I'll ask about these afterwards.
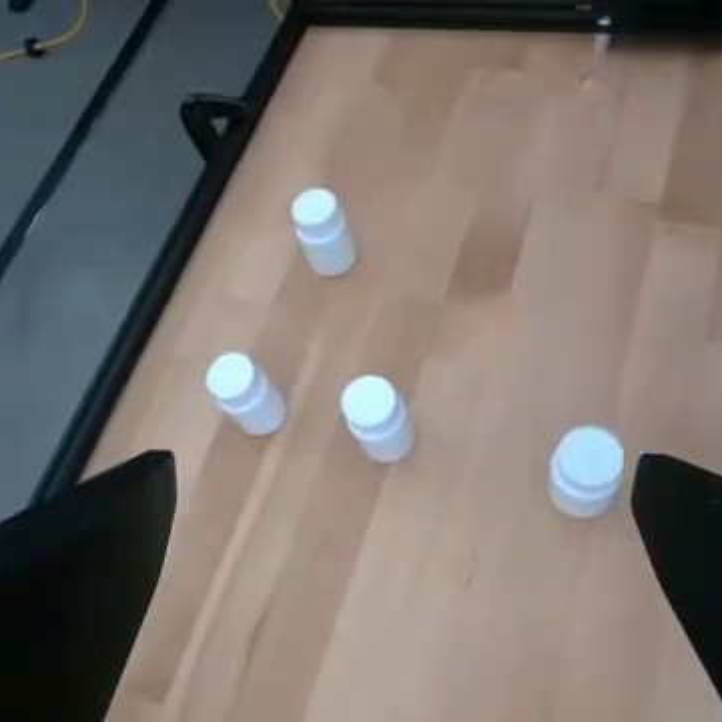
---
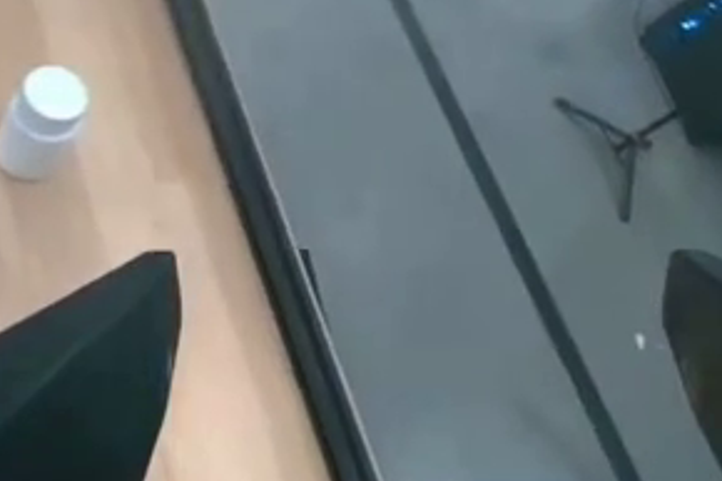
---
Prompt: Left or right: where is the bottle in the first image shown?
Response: left

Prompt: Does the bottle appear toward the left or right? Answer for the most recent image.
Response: left

